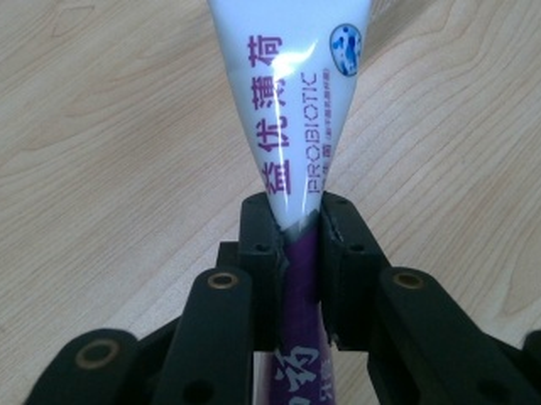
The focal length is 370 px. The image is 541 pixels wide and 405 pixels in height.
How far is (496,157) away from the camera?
194 millimetres

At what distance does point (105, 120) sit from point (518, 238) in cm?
22.4

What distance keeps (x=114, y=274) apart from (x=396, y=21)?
211mm

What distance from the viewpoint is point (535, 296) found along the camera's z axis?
0.582 ft

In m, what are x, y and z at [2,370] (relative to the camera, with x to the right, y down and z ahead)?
(-0.128, 0.080, 0.168)

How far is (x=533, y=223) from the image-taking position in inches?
7.32

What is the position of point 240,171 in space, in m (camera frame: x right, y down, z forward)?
(-0.016, -0.017, 0.193)

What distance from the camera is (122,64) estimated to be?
20.9 centimetres

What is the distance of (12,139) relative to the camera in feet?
0.648

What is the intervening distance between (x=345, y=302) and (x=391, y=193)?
0.122m

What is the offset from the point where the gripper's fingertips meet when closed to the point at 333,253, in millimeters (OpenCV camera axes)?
(8, 5, -30)

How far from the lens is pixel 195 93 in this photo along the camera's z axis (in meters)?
0.204

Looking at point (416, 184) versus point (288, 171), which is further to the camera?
point (416, 184)

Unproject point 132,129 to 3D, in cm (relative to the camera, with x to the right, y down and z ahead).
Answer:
(-7.6, -4.1, 19.9)

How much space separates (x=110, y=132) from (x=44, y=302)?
0.095 m

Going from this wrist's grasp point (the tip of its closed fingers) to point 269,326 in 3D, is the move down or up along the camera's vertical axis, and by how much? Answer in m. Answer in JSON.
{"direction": "down", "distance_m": 0.021}

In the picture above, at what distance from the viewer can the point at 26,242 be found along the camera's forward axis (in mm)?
183

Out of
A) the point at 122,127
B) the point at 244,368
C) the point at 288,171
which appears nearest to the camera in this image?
the point at 244,368

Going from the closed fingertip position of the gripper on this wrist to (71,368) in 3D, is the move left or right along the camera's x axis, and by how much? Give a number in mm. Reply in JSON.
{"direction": "left", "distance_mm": 36}

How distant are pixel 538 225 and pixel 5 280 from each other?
0.268 meters

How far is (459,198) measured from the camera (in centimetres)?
18.9

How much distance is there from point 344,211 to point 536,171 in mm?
155

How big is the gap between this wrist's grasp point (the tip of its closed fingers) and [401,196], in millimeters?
98

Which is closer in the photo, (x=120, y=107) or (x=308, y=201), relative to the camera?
(x=308, y=201)

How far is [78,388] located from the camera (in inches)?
1.95

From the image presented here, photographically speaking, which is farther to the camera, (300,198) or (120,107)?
(120,107)

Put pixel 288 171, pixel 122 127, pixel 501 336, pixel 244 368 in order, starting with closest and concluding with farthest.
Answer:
pixel 244 368 → pixel 288 171 → pixel 501 336 → pixel 122 127
